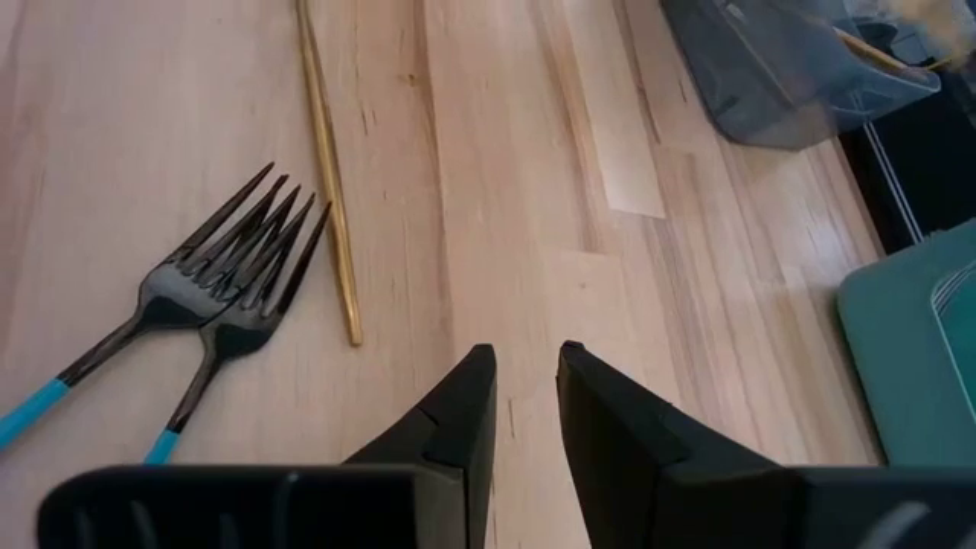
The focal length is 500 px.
Q1. Which way should the gripper drift, right or left, to steer clear of the long gold handle located at [307, 35]?
(1) right
(2) left
A1. (1) right

Q2. What sign is the long gold handle located at [307, 35]'s horizontal offset from centre if leftward counts as positive, positive or negative?
(1) positive
(2) negative
A2. (1) positive

Q3. In a nearest-first ordering of the light blue handle located at [163, 439] and the long gold handle located at [307, 35] by distance from the camera, would placing the long gold handle located at [307, 35] second be correct or wrong?
(1) correct
(2) wrong
A3. (1) correct

Q4. If a cord tied at the lens exactly reached the long gold handle located at [307, 35], would it be too short for the light blue handle located at [163, 439]?
(1) yes
(2) no
A4. (2) no

